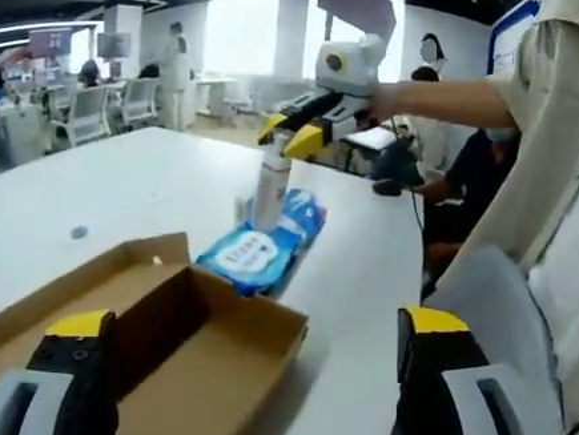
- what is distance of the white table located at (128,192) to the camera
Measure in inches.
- 24.0 in, roughly.
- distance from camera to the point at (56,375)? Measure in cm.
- Estimated at 5.0 cm.
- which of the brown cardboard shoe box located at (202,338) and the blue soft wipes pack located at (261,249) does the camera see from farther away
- My answer is the blue soft wipes pack.
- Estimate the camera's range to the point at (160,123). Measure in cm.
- Estimated at 336.4 cm.
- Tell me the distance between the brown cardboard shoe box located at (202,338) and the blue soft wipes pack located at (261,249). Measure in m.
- Roughly 0.172 m.
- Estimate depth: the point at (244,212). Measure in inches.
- I'd estimate 21.2 in.
